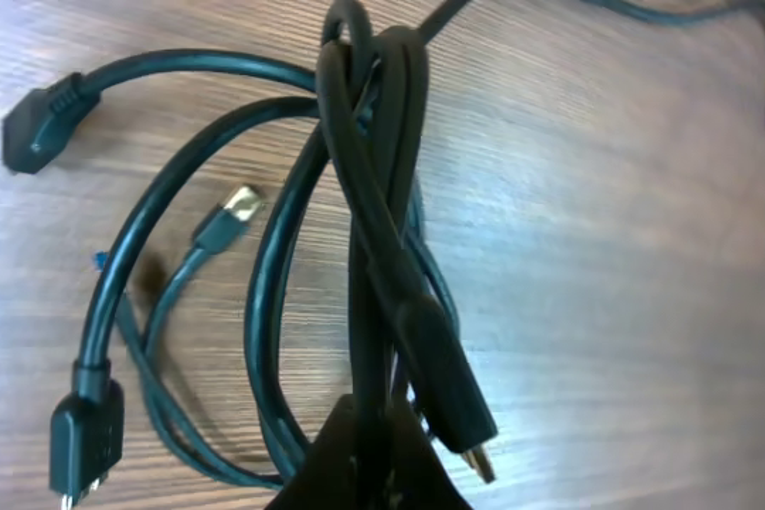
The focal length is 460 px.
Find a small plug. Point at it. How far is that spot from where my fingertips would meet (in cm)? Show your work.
Where the fingertips would meet: pixel (371, 418), depth: about 9.5 cm
Small plug: pixel (223, 227), depth: about 19.5 cm
Forward = object depth - fingertip depth = 19.5 - 9.5 = 10.0 cm
Right of the fingertips: about -6.4 cm
Down from the fingertips: about -4.6 cm
Distance = sqrt(forward^2 + right^2 + down^2) = sqrt(10.0^2 + (-6.4)^2 + (-4.6)^2) = 12.7 cm
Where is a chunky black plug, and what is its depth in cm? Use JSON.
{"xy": [46, 115], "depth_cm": 14.6}
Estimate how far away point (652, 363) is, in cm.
36.1
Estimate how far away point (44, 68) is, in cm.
15.8
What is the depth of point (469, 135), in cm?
23.0
